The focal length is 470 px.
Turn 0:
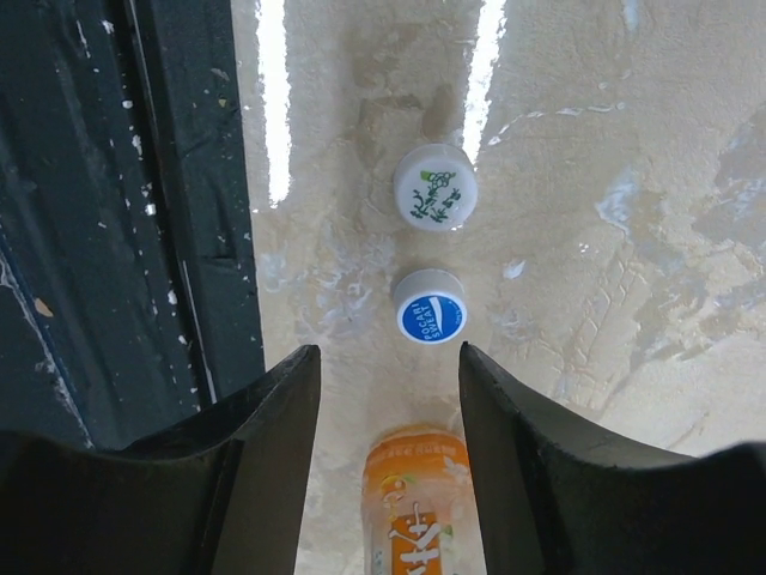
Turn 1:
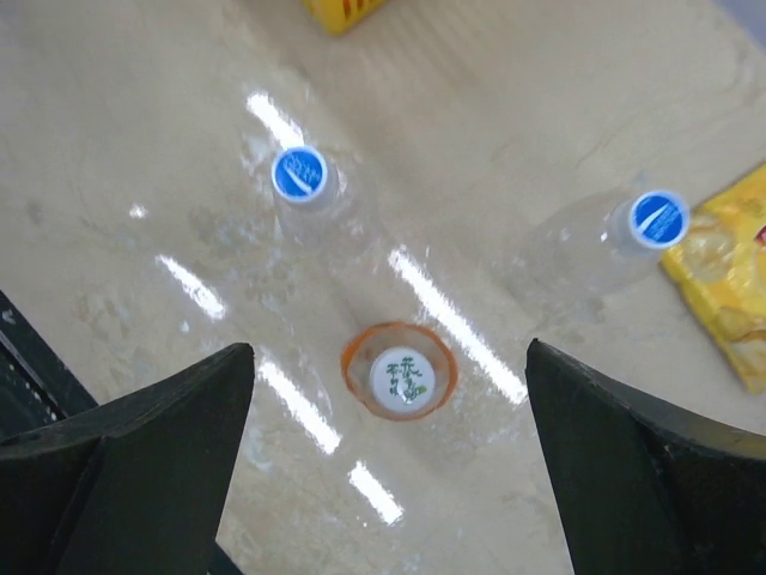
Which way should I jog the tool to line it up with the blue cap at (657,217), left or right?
right

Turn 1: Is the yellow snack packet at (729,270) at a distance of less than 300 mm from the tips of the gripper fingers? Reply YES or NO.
NO

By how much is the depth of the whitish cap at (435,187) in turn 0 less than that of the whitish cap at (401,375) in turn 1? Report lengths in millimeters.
36 mm

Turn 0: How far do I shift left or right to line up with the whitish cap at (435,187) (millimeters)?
right 16 mm

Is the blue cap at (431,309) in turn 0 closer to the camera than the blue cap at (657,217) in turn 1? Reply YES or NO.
YES

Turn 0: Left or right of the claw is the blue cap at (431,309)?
right

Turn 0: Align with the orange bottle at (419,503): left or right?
right

